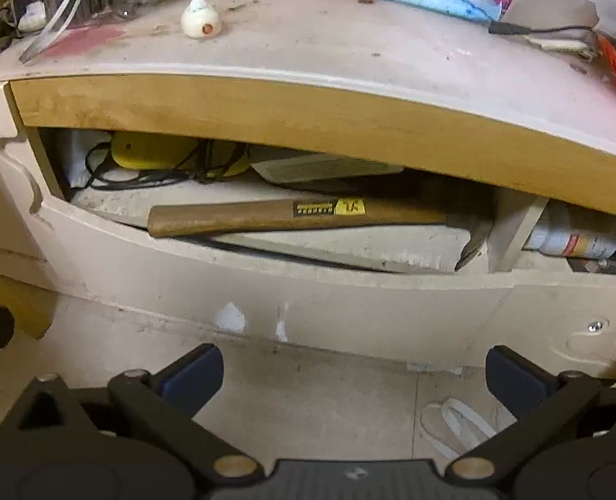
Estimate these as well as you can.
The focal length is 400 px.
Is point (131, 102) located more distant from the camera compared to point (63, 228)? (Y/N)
N.
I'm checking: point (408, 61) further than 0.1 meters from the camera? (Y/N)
Y.
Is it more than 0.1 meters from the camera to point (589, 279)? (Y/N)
Y.
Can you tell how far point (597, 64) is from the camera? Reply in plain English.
Close to 0.311 meters.
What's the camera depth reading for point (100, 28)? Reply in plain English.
It's roughly 0.305 meters from the lens.
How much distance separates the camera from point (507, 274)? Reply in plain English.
Point (507, 274) sits about 0.306 meters away.
